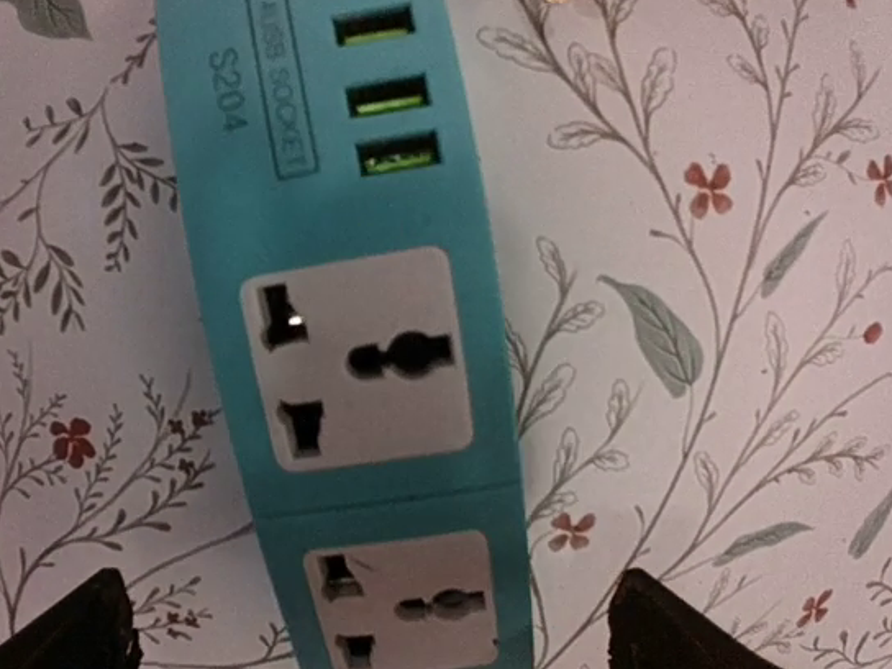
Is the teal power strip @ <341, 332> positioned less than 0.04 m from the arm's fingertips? No
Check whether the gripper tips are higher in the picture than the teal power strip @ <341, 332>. No
